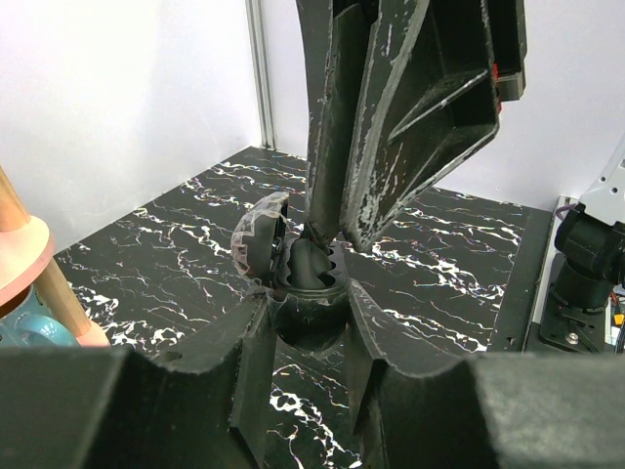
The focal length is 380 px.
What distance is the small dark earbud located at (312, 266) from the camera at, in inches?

4.7 in

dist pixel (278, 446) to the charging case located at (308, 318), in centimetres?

34.4 cm

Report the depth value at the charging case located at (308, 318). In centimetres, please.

10.9 cm

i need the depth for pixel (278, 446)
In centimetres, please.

39.2 cm

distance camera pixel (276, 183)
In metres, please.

0.862 m

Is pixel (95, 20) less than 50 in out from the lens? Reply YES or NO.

YES

